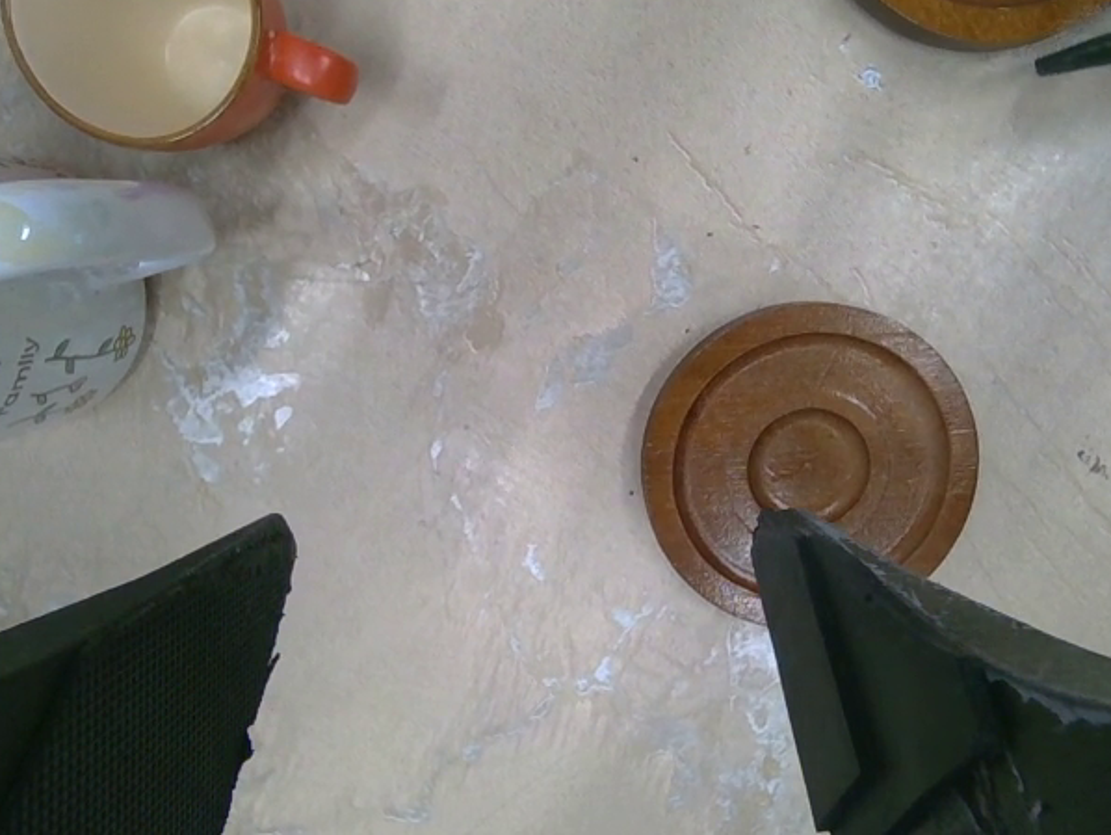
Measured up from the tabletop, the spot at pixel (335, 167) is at 0.0 inches.
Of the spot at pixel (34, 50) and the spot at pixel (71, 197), the spot at pixel (71, 197) is higher.
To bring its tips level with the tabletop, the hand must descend 4.8 inches.
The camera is 10.3 inches above the tabletop.
